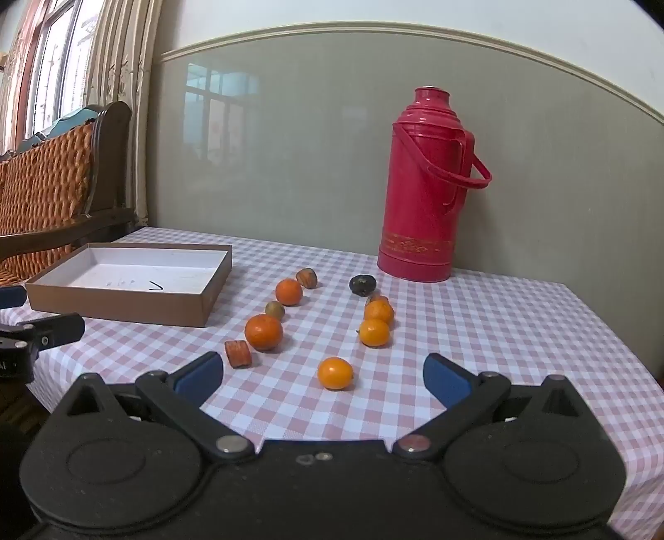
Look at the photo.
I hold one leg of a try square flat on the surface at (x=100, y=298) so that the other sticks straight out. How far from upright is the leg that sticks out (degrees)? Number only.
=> 88
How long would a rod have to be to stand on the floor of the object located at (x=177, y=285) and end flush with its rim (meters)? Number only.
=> 0.041
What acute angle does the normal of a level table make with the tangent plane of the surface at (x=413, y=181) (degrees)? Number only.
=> 3
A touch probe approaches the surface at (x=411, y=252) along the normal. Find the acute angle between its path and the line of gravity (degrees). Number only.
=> 84
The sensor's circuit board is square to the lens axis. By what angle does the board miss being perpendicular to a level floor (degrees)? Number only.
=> 20
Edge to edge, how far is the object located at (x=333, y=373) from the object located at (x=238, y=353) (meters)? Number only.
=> 0.069
